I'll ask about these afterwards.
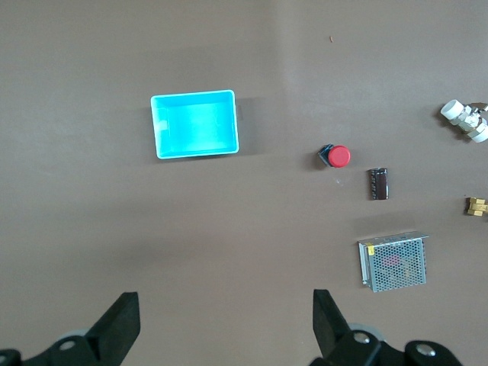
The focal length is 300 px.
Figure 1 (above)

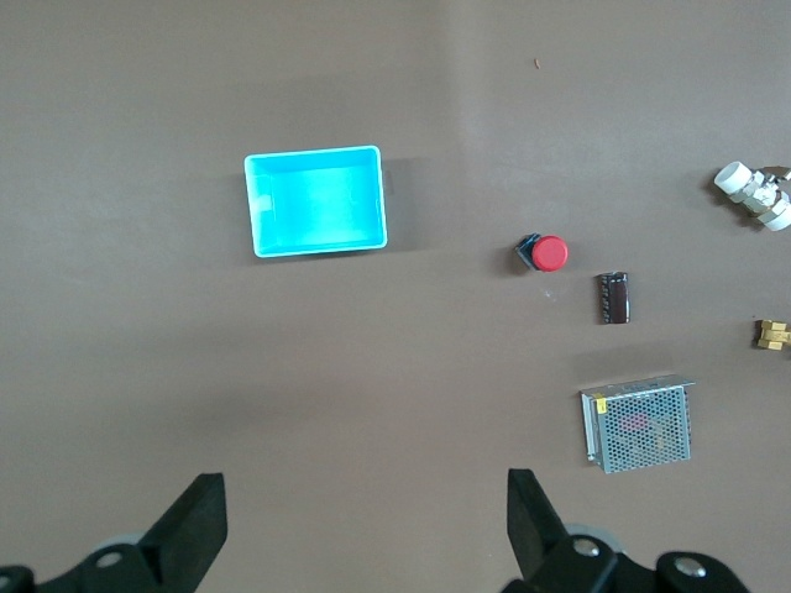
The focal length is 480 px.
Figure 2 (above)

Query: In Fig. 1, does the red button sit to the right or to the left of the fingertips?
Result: Right.
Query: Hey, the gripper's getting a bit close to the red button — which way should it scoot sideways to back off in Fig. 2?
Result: Left.
